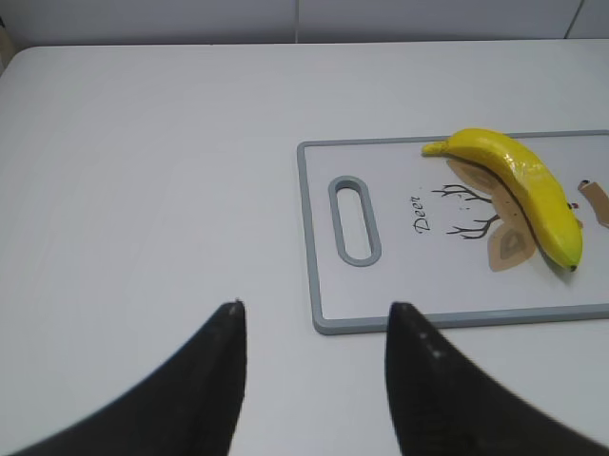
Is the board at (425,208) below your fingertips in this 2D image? no
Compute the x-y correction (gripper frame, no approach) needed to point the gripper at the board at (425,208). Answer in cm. right by 11.3 centimeters, down by 8.3 centimeters
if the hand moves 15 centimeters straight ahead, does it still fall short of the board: yes
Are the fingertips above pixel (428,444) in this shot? yes
